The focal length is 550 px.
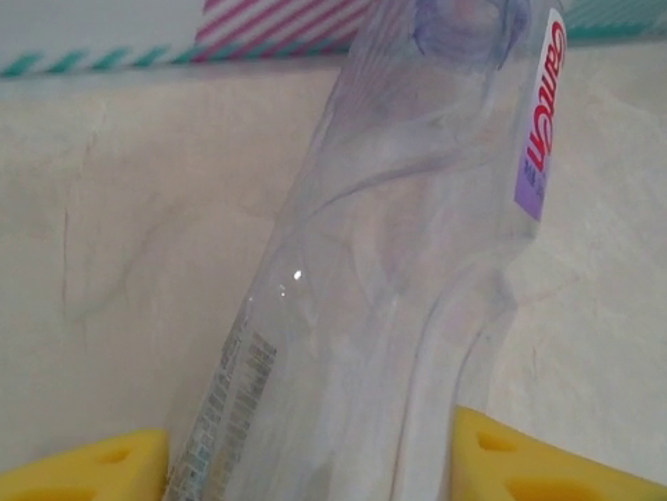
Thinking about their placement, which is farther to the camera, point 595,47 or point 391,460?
point 595,47

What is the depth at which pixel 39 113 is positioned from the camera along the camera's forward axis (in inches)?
4.92

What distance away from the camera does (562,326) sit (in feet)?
0.561

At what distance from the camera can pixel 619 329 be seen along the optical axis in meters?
0.181

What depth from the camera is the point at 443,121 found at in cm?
15.7

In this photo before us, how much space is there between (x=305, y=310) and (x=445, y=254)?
4.6 centimetres

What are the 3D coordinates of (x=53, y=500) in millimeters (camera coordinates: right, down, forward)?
(-36, 32, 66)

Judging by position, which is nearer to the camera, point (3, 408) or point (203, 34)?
point (3, 408)

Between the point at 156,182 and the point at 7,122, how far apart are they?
0.037m

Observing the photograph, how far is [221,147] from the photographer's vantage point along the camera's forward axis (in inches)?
5.64

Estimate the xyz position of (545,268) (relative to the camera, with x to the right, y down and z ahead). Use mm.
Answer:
(67, 6, 178)

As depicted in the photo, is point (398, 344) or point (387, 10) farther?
point (387, 10)

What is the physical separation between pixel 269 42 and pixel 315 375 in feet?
0.371

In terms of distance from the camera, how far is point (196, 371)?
0.118 metres

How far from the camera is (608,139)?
22.2 centimetres

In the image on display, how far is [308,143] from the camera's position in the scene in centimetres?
15.6

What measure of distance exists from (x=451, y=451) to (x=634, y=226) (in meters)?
0.160

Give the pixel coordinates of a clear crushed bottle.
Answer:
(379, 286)
